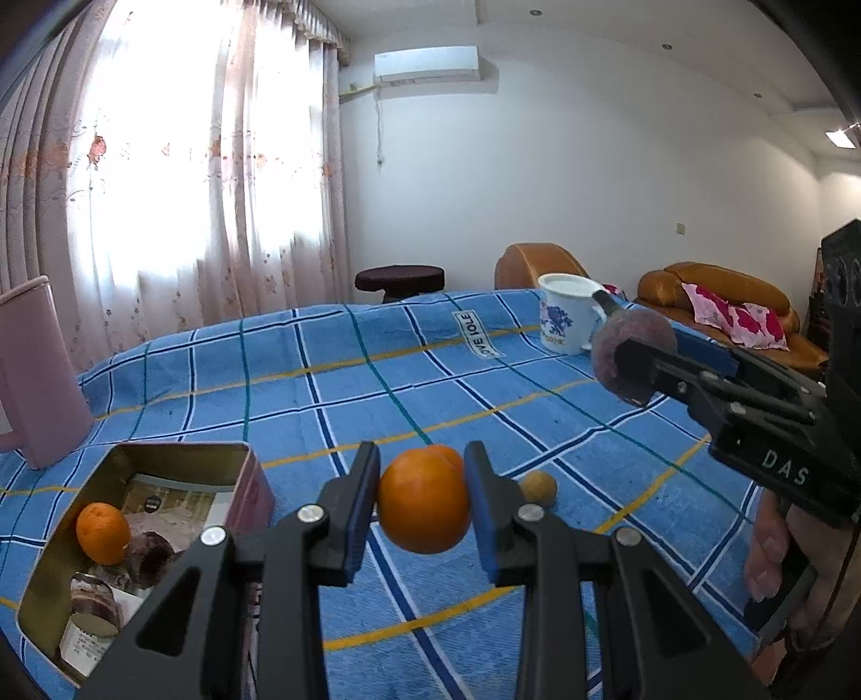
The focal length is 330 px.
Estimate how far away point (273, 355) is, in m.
0.389
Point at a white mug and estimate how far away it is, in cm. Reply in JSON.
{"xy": [572, 314], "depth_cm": 40.3}
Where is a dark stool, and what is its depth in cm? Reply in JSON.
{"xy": [399, 280], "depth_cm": 203.3}
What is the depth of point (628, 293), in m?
2.304
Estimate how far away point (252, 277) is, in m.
1.415
